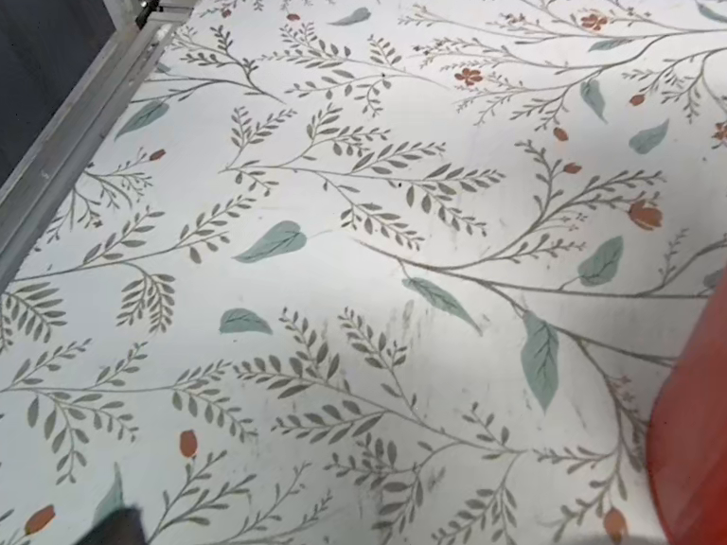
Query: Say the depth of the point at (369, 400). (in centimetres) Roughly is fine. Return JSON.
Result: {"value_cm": 26}
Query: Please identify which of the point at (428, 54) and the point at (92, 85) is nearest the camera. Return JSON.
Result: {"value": "point at (428, 54)"}
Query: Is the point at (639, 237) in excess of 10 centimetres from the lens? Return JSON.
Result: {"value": true}
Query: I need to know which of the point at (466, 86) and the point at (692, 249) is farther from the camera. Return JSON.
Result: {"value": "point at (466, 86)"}
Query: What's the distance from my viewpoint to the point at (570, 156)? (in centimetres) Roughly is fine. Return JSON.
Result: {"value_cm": 31}
